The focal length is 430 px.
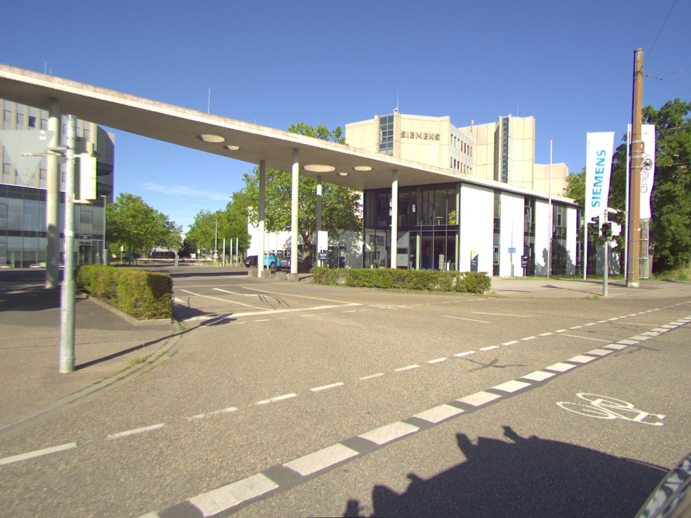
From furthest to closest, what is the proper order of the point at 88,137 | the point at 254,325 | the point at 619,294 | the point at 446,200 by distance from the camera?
1. the point at 446,200
2. the point at 619,294
3. the point at 254,325
4. the point at 88,137

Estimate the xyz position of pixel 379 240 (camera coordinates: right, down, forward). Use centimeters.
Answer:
(343, -178, 4318)

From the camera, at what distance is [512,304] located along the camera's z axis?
13.7 metres

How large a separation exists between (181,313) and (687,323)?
40.2ft

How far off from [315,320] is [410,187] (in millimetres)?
29487

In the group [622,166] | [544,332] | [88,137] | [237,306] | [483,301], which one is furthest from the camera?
[622,166]

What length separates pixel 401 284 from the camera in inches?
785

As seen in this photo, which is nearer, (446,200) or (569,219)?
(446,200)

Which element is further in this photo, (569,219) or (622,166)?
(569,219)

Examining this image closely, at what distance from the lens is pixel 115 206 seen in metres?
59.3

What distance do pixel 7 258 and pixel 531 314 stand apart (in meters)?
48.6

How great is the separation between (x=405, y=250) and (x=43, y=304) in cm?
3726

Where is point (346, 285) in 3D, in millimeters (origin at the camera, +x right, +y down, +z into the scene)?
(59, 1281, 21555)

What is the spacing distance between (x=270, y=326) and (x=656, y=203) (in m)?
31.6

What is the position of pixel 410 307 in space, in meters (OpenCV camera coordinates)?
(1.96, 1.38, 12.90)

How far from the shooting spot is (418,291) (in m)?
18.8

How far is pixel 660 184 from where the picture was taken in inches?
1174

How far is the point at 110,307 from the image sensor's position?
11.6 meters

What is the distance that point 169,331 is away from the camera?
876 cm

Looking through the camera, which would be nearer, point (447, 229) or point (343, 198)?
point (447, 229)

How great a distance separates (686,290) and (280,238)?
49.2 metres

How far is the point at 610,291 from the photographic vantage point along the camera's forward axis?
55.2ft

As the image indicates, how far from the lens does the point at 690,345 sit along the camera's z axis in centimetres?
731
